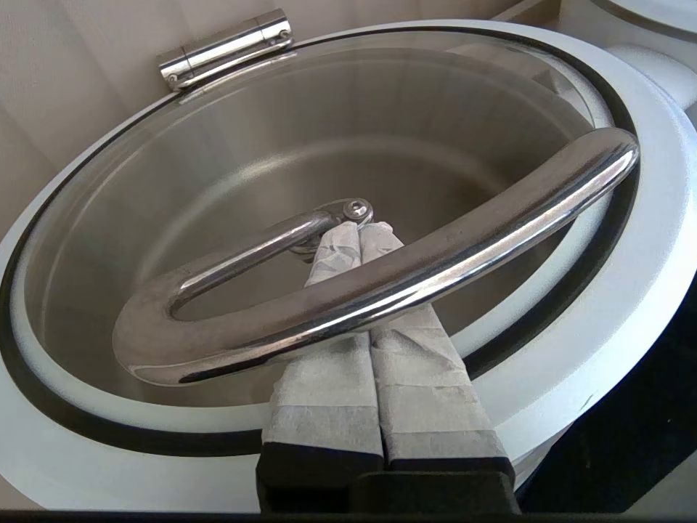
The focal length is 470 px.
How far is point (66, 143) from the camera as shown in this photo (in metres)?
0.39

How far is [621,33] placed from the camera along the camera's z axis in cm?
33.4

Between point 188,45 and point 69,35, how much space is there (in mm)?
91

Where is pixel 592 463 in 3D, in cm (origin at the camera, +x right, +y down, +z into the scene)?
(13.9, 11.6, 27.7)

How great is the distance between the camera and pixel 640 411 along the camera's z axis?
29.1cm

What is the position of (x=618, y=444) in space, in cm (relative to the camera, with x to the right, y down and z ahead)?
(15.6, 10.6, 28.1)

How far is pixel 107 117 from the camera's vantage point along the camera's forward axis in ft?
1.30

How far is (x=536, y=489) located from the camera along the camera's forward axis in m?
0.27

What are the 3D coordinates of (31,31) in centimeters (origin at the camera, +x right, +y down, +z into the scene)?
(-23.4, -17.0, 33.4)

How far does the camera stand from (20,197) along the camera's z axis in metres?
0.40

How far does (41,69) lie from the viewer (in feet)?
1.15

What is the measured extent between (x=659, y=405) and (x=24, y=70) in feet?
1.62

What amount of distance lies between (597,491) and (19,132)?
0.48 metres

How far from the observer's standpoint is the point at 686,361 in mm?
307

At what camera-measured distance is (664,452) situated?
0.906 feet
